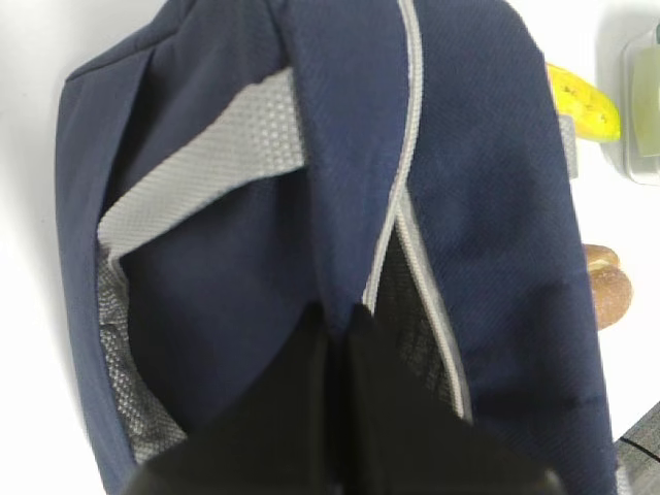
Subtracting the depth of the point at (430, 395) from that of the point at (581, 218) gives 0.362 m.
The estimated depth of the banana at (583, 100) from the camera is 0.405 m.
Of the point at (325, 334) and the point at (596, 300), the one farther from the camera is the point at (596, 300).
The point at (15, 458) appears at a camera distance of 0.292 m.
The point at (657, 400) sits 0.458 m from the camera.
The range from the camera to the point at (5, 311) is 0.293 m.
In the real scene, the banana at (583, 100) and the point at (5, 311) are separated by 0.429 m, point to point.
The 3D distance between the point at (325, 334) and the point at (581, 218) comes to 0.405 m.
